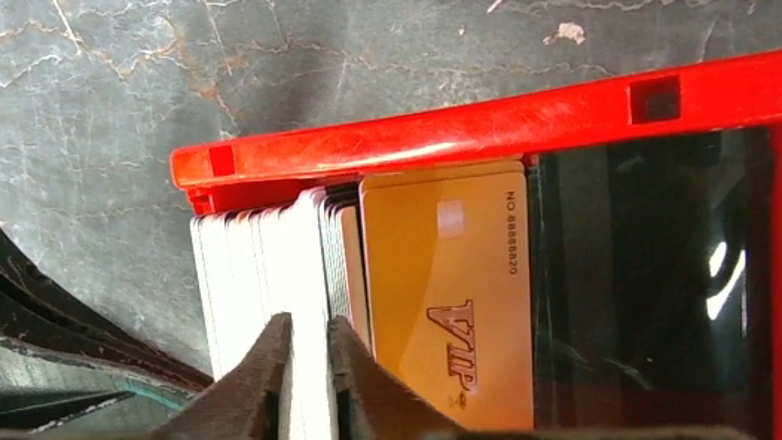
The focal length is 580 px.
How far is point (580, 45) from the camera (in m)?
0.16
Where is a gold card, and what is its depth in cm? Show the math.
Location: (445, 241)
Endpoints: (371, 306), (530, 297)
Apparent size = sqrt((530 - 371)**2 + (306 - 297)**2) = 159 px
Actual size ~ 4.3 cm
Distance = focal length * actual size / apparent size = 580 * 4.3 / 159 = 15.7 cm
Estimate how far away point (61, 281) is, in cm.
31.0
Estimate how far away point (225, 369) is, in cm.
18.4
